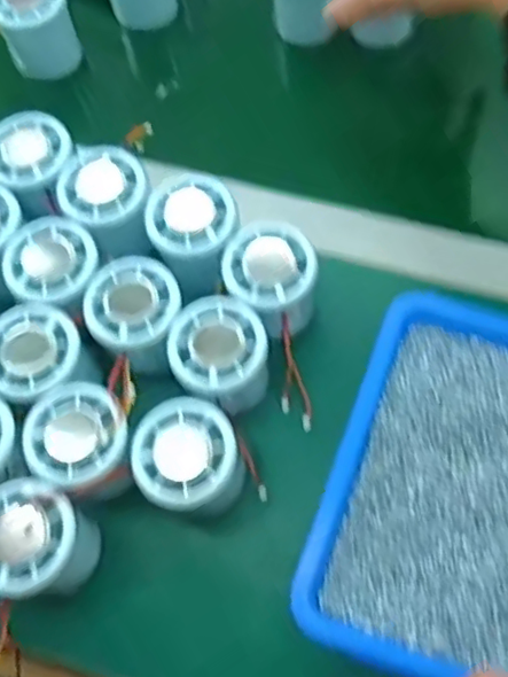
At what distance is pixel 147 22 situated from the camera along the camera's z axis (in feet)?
1.930

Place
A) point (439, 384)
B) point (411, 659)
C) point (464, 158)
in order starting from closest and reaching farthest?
point (411, 659) → point (439, 384) → point (464, 158)

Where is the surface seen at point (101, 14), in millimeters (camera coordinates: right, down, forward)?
(-137, -295, 650)

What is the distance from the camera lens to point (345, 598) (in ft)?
1.245

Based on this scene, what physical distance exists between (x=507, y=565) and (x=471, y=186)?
0.383 metres

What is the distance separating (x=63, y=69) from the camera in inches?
22.74

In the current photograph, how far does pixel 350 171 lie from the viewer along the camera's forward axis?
0.682 meters

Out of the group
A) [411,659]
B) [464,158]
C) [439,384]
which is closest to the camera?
[411,659]

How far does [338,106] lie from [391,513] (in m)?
0.419

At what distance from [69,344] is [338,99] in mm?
387

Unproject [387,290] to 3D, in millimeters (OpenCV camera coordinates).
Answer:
(93, -33, 473)

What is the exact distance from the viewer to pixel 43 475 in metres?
0.381

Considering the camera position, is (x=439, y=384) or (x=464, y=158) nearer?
(x=439, y=384)

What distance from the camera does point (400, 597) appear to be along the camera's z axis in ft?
1.238

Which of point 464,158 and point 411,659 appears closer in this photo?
point 411,659

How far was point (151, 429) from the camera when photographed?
383 millimetres

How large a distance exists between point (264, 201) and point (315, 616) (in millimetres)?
307

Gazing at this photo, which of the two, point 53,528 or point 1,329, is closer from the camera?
point 53,528

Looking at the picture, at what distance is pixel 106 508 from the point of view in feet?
1.373

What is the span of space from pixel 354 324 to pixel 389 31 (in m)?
0.255

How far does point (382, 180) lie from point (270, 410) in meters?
0.334

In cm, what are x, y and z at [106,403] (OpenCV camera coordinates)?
(-8.3, 3.7, 39.3)

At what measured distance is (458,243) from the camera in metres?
0.507
